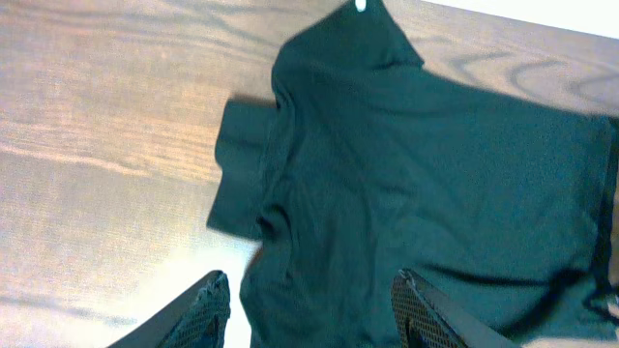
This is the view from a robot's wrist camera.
left/right distance from the fingertips to the fabric seen at (402, 169)
Give it in inches.
Answer:
right 5.3 inches
How far does the hand have to reach forward to get level with the fabric seen at (402, 169), in inches?
Answer:
roughly 13.8 inches
